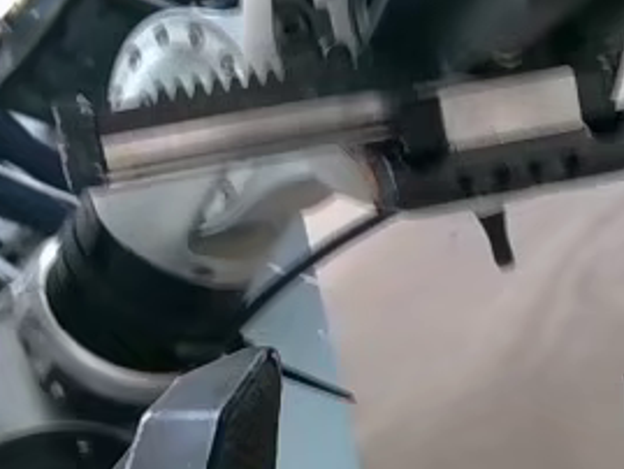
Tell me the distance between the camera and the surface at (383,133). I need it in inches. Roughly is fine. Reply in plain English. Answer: Measured from the camera, the surface at (383,133) is 4 inches away.
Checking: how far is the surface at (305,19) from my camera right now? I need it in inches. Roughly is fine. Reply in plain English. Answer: The distance from the camera to the surface at (305,19) is 5 inches.
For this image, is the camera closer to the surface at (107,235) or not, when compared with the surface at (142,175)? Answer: no
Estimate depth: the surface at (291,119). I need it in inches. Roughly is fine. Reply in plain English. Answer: From where the picture was taken, the surface at (291,119) is about 4 inches away.
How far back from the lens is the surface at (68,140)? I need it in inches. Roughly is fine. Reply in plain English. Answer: The distance between the lens and the surface at (68,140) is 4 inches.
